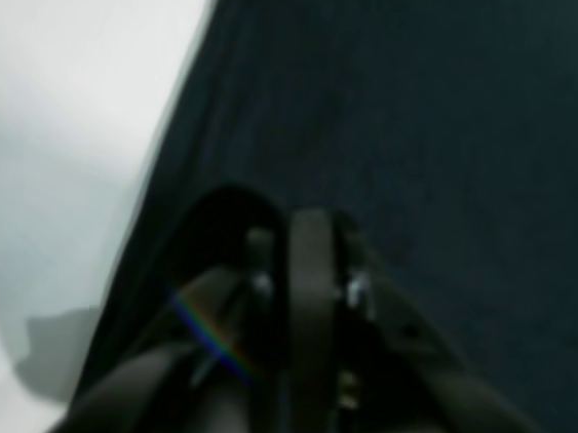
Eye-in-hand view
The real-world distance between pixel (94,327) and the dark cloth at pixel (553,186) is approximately 21 centimeters.
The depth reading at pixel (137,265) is 20 centimeters.
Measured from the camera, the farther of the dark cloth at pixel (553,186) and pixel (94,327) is the dark cloth at pixel (553,186).
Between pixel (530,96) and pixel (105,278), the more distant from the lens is pixel (530,96).
